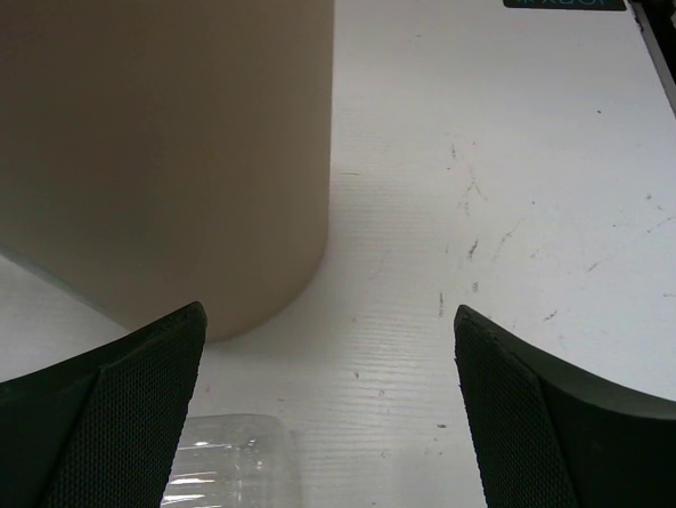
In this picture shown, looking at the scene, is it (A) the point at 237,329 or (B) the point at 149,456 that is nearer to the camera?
(B) the point at 149,456

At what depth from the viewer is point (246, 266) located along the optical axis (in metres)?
0.192

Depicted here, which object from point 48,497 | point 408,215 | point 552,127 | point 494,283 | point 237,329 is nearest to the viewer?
point 48,497

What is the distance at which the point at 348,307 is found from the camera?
0.863 feet

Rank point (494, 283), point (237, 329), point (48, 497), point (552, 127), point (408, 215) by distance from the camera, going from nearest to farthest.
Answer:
point (48, 497) → point (237, 329) → point (494, 283) → point (408, 215) → point (552, 127)

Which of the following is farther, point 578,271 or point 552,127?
point 552,127

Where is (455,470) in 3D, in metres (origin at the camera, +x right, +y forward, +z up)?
(0.059, 0.218, -0.108)

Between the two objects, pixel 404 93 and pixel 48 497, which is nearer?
pixel 48 497

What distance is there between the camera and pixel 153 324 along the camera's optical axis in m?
0.123

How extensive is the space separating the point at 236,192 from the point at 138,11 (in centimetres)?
6.7

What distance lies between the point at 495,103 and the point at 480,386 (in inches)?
11.15

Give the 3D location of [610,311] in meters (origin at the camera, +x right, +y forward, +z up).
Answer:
(0.161, 0.257, -0.034)

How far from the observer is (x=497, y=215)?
0.958ft

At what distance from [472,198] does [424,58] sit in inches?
5.59

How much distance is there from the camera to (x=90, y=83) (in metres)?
0.093

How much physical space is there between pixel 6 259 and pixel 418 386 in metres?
0.267

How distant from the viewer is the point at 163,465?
4.58 inches

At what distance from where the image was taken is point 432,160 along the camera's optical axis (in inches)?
12.45

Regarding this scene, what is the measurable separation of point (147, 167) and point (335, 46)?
305mm

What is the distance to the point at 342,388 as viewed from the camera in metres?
0.240

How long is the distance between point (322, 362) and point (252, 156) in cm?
14.1

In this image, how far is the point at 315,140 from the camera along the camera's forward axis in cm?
17.2

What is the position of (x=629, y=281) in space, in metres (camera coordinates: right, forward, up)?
(0.178, 0.266, -0.017)
